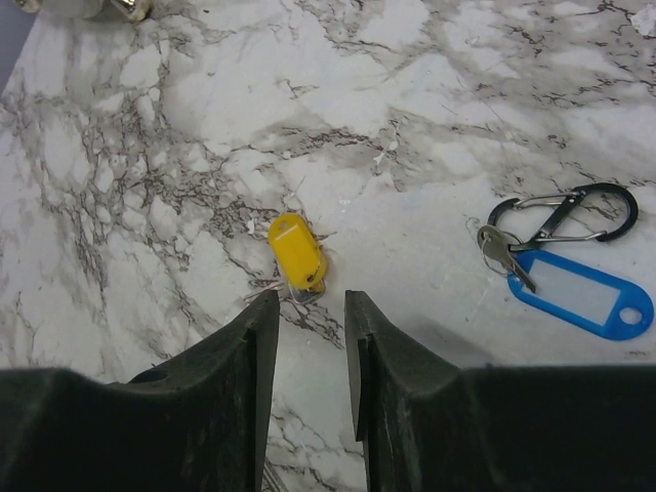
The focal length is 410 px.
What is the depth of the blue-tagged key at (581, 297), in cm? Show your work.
Real size ≈ 2.1 cm
Endpoints: (572, 322), (592, 268)
Apparent size = √((592 - 572)² + (322 - 268)²) = 58 px
Depth = focal length · real size / apparent size = 410 · 2.1 / 58 = 14.8 cm
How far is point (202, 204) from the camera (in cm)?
26.6
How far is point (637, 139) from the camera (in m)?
0.151
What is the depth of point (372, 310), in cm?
11.9
